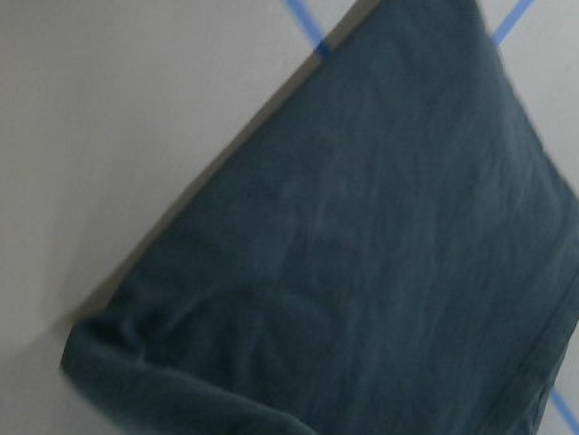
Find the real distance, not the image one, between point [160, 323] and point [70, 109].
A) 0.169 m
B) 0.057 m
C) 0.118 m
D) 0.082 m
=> C)
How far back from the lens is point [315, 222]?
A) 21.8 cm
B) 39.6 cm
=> B)
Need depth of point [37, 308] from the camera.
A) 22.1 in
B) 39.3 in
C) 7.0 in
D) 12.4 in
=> D)
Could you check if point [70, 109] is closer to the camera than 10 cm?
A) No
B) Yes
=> A)
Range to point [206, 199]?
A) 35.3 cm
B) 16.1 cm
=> A)
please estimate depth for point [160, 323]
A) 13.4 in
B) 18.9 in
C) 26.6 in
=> A)
